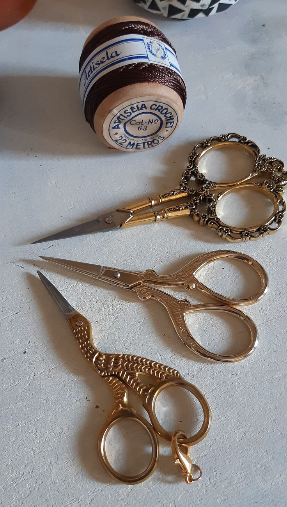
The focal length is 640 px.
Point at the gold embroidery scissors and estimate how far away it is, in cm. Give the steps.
Location: (176, 304)
Endpoints: (41, 257), (254, 323)
Span in pixels = √((254 − 41)² + (323 − 257)²) = 223 px
True span ≈ 8.8 cm
Distance = focal length × true span ÷ span in pixels = 640 × 8.8 ÷ 223 = 25.3 cm
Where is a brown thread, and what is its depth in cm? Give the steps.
Location: (129, 69)
Endpoints: (87, 96), (174, 50)
Span in pixels = √((174 − 87)² + (96 − 50)²) = 98 px
True span ≈ 3.9 cm
Distance = focal length × true span ÷ span in pixels = 640 × 3.9 ÷ 98 = 25.5 cm
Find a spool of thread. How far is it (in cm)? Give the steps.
Location: (131, 84)
Endpoints: (118, 18), (143, 149)
Span in pixels = √((143 − 118)² + (149 − 18)²) = 133 px
True span ≈ 5.3 cm
Distance = focal length × true span ÷ span in pixels = 640 × 5.3 ÷ 133 = 25.5 cm
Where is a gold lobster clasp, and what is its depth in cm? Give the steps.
Location: (184, 458)
Endpoints: (174, 432), (193, 481)
Span in pixels = √((193 − 174)² + (481 − 432)²) = 53 px
True span ≈ 1.8 cm
Distance = focal length × true span ÷ span in pixels = 640 × 1.8 ÷ 53 = 21.7 cm
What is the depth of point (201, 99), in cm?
30.0
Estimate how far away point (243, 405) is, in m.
0.242
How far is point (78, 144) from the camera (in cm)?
28.8
